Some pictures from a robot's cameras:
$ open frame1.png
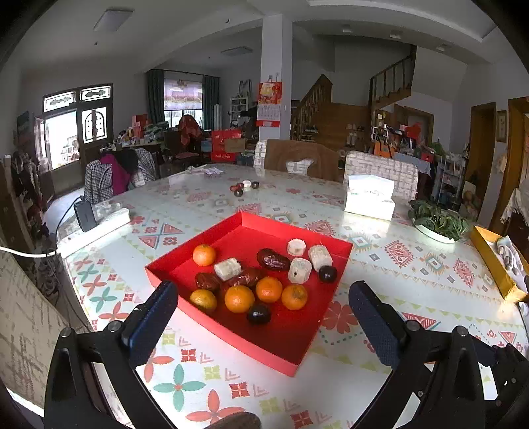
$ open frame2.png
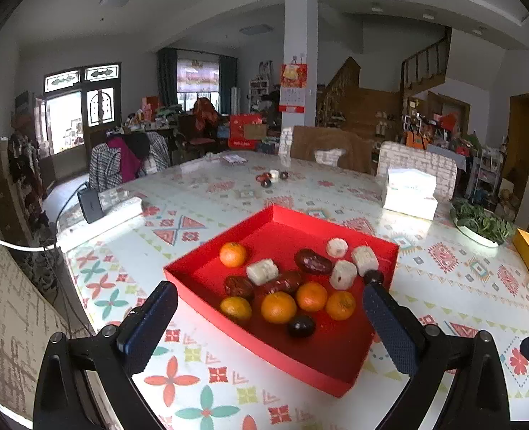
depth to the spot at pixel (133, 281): 25.6 centimetres.
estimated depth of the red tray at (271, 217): 40.5 centimetres.
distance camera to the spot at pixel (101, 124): 357.0 centimetres.
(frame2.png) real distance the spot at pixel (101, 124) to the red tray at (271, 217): 522.3 centimetres.
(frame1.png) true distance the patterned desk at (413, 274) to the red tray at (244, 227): 34.7 centimetres.
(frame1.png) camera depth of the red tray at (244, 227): 42.0 centimetres.
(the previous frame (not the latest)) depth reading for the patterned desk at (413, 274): 28.7 centimetres.
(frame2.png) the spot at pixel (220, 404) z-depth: 13.1 centimetres.
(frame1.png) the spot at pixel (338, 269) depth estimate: 30.2 centimetres.
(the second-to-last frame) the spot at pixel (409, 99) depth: 301.9 centimetres.
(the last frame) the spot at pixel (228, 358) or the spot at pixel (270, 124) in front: The spot at pixel (228, 358).
